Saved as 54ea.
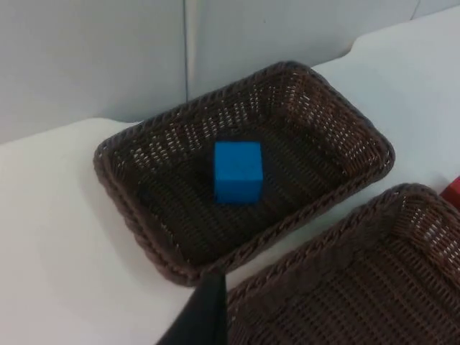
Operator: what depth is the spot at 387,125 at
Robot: Estimated at 23.8 inches.
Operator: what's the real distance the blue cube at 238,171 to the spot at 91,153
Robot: Estimated: 7.8 inches.
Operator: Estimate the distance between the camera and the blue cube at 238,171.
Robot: Looks like 17.9 inches.
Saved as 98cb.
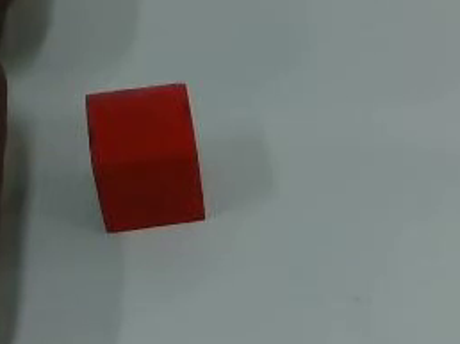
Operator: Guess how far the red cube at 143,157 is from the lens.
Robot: I'd estimate 19.5 inches.
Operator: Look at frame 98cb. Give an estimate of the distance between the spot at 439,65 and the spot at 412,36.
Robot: About 1.1 inches apart.
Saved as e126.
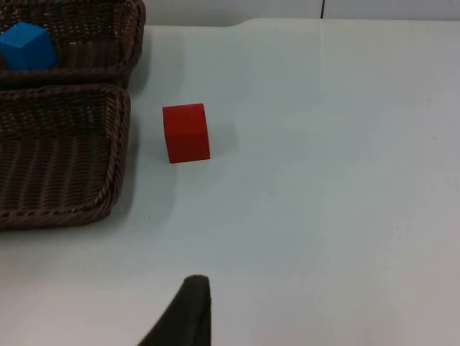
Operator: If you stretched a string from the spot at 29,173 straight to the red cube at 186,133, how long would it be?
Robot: Roughly 7.3 inches.
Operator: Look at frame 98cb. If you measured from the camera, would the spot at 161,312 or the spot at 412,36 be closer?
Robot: The spot at 161,312 is the nearer one.
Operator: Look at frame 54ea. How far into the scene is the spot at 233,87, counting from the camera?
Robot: Around 20.5 inches.
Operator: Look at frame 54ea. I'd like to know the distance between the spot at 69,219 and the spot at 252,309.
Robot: Just about 8.9 inches.
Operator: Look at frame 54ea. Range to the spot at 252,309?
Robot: It's 16.2 inches away.
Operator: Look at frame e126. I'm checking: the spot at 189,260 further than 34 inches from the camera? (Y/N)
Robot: N.
